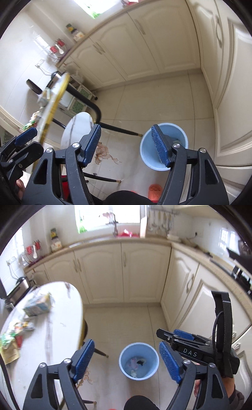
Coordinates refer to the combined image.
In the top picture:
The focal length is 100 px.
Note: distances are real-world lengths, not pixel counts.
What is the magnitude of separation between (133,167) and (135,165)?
0.080 ft

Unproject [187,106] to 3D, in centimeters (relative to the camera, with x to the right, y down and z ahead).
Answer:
(48.9, 3.6, 64.1)

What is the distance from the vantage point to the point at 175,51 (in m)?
0.615

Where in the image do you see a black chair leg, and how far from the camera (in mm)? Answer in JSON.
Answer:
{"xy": [116, 127], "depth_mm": 569}

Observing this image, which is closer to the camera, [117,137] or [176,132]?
[176,132]

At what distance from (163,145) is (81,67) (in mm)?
1200

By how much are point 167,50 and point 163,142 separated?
30.04 inches

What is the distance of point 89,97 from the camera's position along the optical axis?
1.317 m

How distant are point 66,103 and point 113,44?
2.780ft

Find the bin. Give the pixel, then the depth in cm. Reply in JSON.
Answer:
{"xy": [181, 138], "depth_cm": 42.1}

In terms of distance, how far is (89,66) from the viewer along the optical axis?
3.303 feet

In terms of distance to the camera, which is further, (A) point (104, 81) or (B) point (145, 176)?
(A) point (104, 81)

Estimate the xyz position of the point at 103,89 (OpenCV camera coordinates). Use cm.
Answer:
(-31.8, -17.0, 139.0)

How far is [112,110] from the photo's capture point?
1.077 metres

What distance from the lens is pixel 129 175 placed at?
58.4 cm

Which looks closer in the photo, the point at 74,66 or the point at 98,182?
the point at 98,182

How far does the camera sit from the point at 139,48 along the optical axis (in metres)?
0.698

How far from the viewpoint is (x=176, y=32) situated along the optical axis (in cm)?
47.7

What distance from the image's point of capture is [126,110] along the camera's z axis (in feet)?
3.149

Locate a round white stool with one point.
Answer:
(77, 129)
